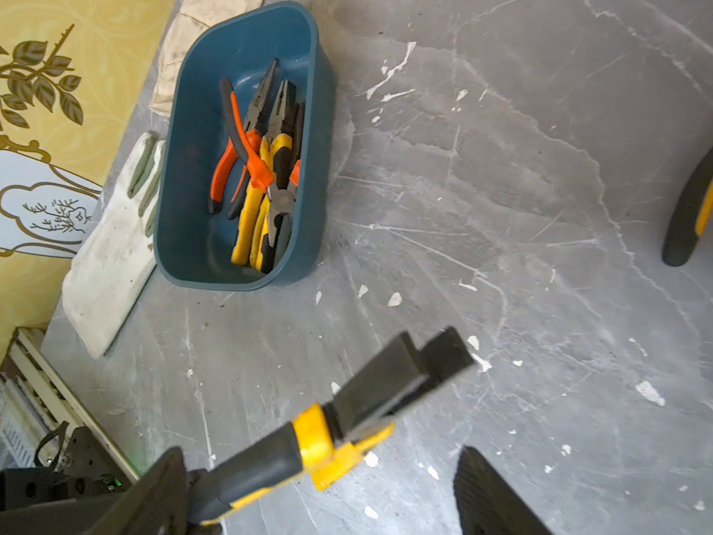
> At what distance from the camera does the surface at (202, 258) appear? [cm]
37.4 cm
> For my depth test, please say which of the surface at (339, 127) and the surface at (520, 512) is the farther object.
The surface at (339, 127)
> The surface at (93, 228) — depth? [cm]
47.2 cm
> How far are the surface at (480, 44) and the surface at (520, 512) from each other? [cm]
33.6 cm
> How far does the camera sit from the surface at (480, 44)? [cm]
32.3 cm
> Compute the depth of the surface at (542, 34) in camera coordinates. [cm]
30.7 cm
